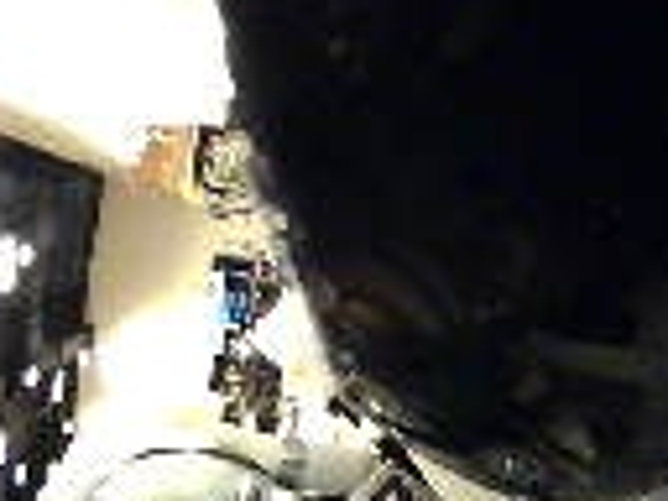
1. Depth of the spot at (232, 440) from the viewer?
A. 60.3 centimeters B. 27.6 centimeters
A
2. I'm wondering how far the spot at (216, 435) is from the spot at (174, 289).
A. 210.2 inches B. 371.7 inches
A
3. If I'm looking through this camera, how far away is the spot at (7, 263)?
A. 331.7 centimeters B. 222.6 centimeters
A
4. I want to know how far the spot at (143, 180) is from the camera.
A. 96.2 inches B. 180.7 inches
A
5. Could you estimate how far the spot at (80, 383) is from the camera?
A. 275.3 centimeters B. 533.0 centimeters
B
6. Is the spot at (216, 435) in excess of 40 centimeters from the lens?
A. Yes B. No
A
